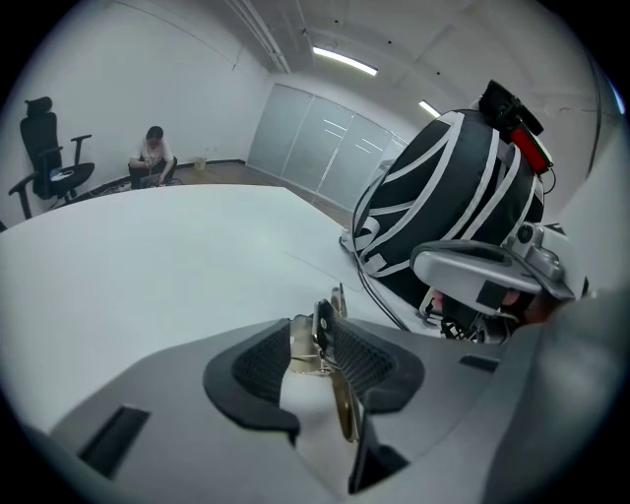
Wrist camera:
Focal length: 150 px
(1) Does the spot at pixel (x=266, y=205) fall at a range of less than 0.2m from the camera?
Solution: No
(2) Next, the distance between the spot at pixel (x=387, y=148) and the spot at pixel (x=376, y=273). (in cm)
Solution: 439.6
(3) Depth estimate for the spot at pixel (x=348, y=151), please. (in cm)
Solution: 339.3
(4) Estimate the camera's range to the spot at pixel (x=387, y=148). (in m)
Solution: 3.213
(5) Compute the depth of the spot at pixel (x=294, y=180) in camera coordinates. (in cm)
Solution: 396.2
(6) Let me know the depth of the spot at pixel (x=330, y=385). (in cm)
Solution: 10.4
